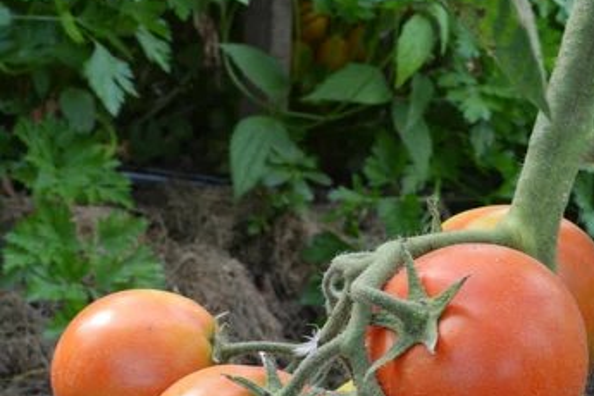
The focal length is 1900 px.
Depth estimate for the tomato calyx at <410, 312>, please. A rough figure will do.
568 millimeters.
